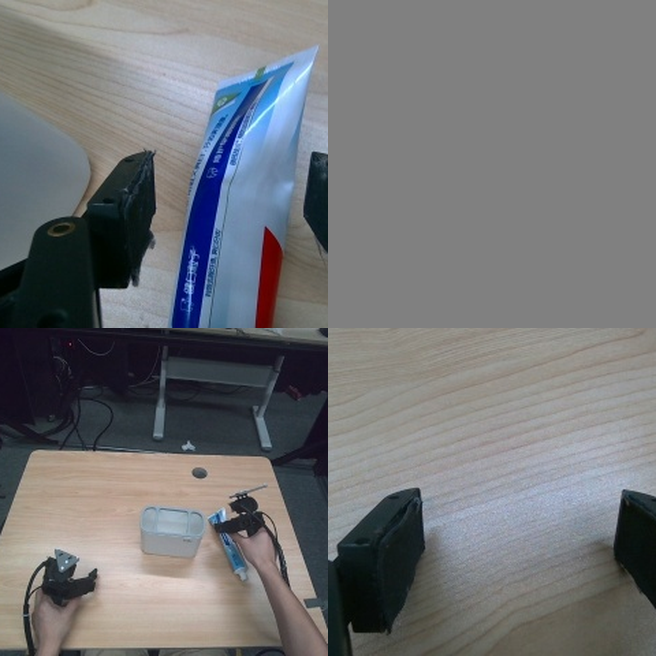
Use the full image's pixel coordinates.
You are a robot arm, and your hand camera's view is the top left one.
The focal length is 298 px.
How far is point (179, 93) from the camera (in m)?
0.161
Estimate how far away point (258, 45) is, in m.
0.162
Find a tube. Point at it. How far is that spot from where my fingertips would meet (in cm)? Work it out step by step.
Where the fingertips would meet: at (229, 181), depth ≈ 11.2 cm
Tube: at (238, 205), depth ≈ 11.3 cm
Forward = object depth - fingertip depth = 11.3 - 11.2 = 0.1 cm
Right of the fingertips ≈ 0.4 cm
Down from the fingertips ≈ 0.9 cm
Straight-line distance = √(forward² + right² + down²) = √(0.1² + 0.4² + 0.9²) = 1.0 cm
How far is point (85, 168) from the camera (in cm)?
14.6
